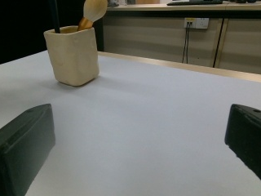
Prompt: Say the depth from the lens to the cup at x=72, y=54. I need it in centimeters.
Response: About 33.0 cm.

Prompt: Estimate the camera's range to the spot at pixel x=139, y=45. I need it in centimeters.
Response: About 163.3 cm.

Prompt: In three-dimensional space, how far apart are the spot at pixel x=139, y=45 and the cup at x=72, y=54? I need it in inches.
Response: About 54.2 in.

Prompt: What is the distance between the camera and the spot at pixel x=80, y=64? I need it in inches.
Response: About 13.7 in.

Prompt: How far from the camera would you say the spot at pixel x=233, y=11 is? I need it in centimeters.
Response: About 90.4 cm.

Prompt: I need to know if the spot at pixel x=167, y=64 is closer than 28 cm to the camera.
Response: No.

